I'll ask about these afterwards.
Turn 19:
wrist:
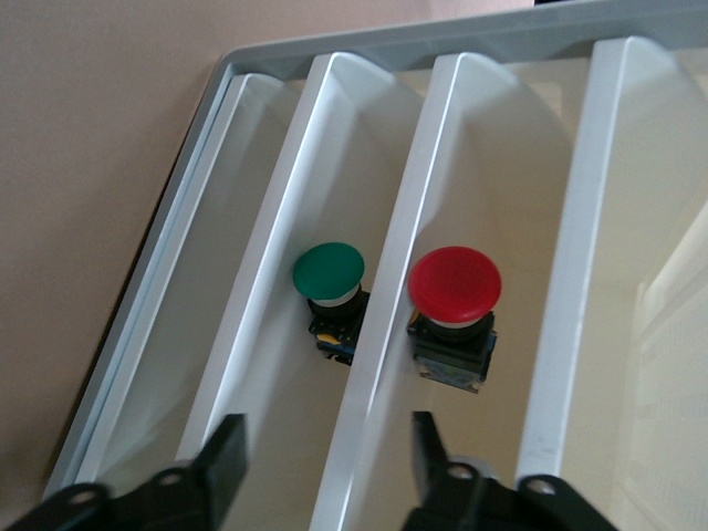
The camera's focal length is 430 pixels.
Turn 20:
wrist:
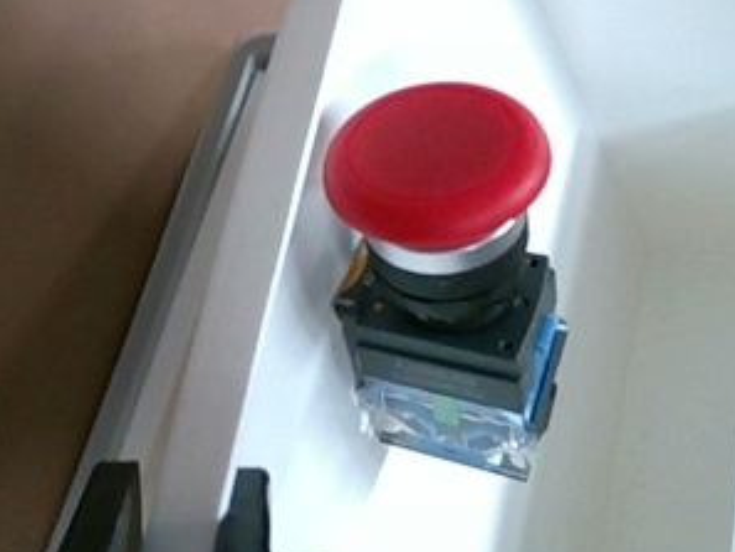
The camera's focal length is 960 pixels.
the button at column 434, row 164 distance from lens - 16.8 cm
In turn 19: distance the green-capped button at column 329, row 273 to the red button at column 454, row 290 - 7.9 cm
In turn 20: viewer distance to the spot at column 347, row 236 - 20.1 cm
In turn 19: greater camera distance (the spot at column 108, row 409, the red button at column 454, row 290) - the spot at column 108, row 409
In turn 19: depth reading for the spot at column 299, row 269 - 23.5 cm
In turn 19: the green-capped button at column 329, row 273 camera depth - 23.4 cm
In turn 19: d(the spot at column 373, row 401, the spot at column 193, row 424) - 8.4 cm
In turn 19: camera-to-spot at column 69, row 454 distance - 21.9 cm
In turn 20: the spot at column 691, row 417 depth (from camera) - 33.9 cm
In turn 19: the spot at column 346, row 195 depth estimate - 25.5 cm
